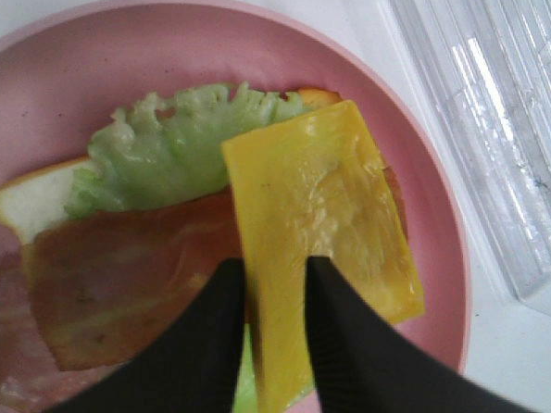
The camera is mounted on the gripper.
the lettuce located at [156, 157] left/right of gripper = left
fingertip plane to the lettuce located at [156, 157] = 4.0 centimeters
